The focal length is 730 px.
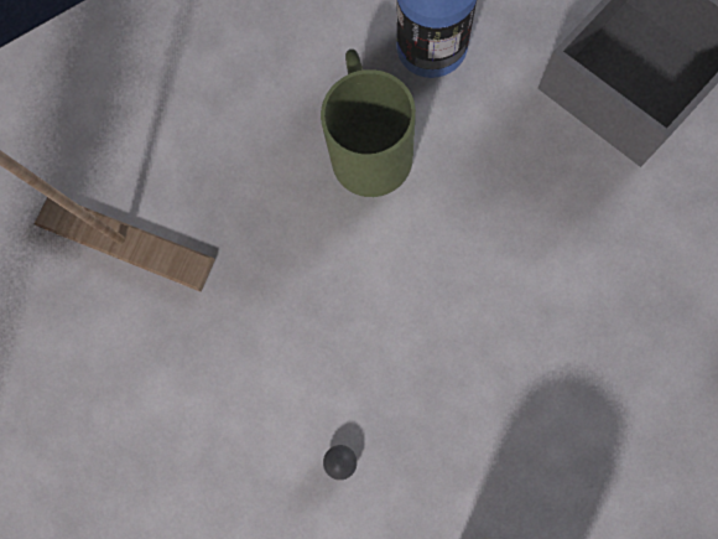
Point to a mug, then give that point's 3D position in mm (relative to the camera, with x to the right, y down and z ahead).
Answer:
(369,128), at (9, -121, 622)

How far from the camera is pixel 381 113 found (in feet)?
1.98

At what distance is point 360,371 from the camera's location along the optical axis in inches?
22.94

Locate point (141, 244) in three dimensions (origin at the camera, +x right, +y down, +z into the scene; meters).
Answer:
(-0.183, -0.021, 0.602)

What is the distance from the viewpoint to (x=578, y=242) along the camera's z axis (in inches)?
23.47

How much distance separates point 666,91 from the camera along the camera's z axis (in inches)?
24.27

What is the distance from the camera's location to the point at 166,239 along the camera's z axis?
60.3cm

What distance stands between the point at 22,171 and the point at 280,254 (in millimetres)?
226

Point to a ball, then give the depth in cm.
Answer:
(339, 462), 54.3 cm

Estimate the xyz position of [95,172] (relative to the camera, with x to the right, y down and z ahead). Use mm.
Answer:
(-233, -85, 631)

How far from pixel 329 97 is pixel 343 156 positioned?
0.150 ft

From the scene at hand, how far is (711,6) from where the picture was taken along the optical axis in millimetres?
572

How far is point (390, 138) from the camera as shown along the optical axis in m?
0.62

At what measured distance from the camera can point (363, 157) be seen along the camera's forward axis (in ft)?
1.72

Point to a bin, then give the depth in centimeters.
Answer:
(646,57), 62.4 centimeters
